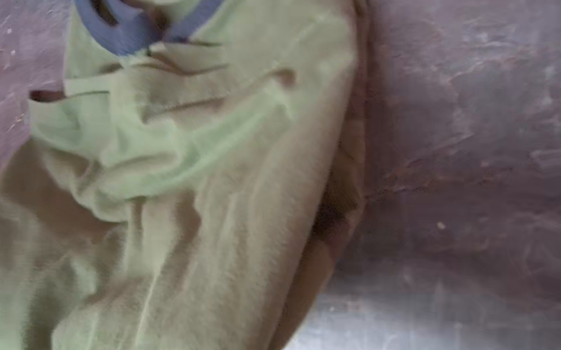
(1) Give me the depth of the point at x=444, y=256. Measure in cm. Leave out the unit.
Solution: 16.8
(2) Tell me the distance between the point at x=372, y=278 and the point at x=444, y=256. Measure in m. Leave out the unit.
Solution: 0.030
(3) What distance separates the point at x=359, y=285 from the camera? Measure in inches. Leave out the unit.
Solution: 7.1
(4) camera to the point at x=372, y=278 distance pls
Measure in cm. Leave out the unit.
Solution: 17.8
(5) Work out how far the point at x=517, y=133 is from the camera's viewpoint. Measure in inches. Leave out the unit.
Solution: 6.5
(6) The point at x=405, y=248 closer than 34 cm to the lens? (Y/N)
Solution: Y
